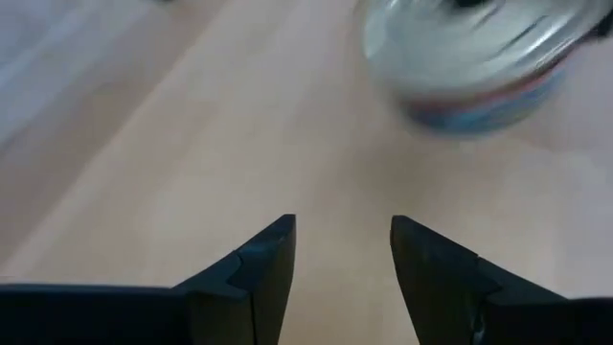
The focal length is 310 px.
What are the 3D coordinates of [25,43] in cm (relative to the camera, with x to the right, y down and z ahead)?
(-19.5, -9.1, 21.2)

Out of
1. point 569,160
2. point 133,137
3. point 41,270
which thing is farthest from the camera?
point 569,160

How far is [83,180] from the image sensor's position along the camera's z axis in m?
0.176

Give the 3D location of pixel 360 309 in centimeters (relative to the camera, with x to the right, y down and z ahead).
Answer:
(2.7, 7.0, 16.3)

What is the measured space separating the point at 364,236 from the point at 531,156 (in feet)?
0.455

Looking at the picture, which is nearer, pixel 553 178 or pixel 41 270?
pixel 41 270

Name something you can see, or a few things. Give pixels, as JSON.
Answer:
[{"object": "tin", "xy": [469, 61]}]

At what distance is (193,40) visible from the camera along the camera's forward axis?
0.229 m

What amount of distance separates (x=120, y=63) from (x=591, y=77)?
1.220 ft

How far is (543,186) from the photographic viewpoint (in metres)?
0.207

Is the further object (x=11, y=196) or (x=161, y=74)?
(x=161, y=74)

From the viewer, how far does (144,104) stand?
7.93 inches

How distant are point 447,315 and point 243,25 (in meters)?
0.243

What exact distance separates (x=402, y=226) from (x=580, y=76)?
277 millimetres

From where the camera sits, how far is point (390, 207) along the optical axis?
0.620 ft

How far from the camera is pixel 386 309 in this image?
0.164 m

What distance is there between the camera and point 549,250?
18.8 centimetres

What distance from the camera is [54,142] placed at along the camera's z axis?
0.603ft
